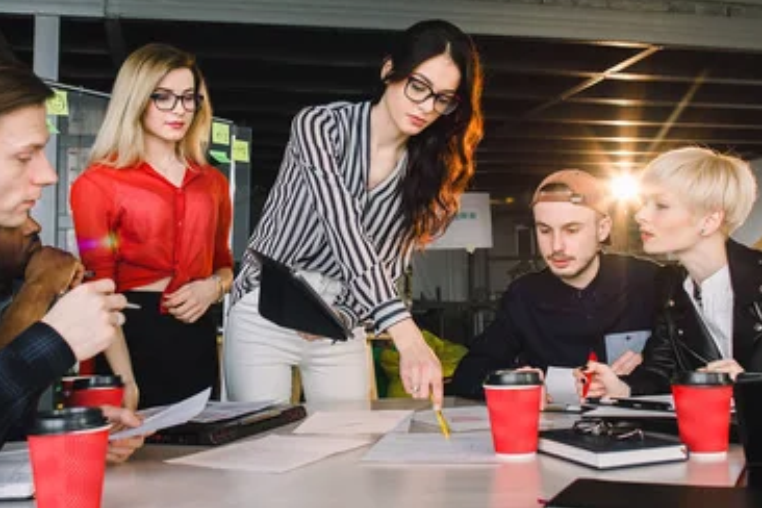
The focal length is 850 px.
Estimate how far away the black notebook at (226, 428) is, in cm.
137.7
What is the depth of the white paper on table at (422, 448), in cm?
123.6
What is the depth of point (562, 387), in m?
2.025
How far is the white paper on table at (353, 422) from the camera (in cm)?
156.2
